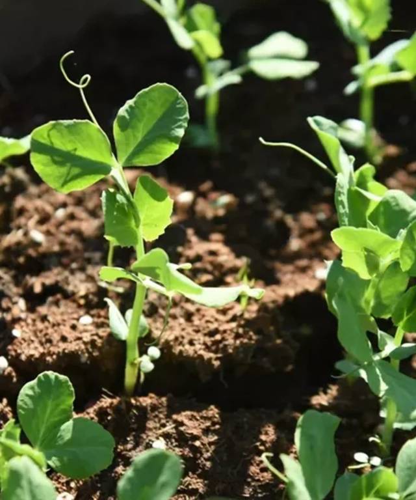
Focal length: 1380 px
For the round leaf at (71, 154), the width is twenty-eight millimetres.
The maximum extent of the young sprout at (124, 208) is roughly one hundred twenty-six millimetres.
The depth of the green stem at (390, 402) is five hundred forty-five millimetres.
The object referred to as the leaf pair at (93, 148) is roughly sixty-three millimetres long.
